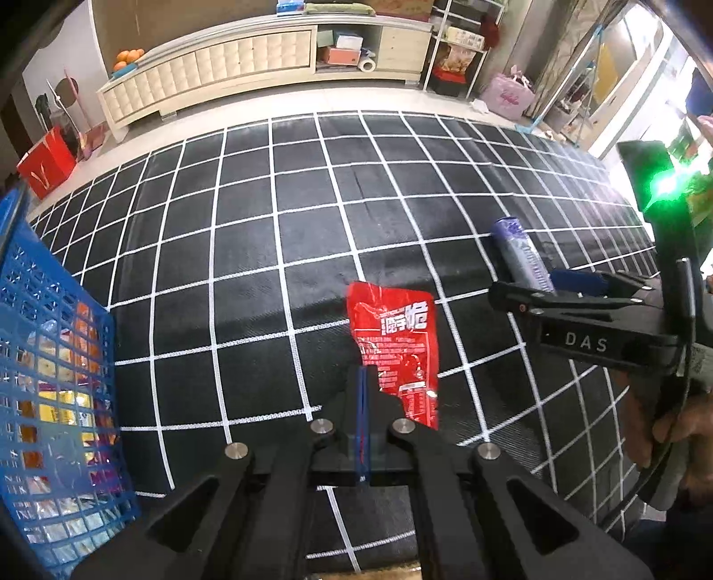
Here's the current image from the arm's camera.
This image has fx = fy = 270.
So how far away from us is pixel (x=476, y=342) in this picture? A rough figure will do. around 0.17m
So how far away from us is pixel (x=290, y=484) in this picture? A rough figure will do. around 0.05m
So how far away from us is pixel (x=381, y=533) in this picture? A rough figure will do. around 0.12m
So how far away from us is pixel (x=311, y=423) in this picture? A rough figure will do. around 0.08m
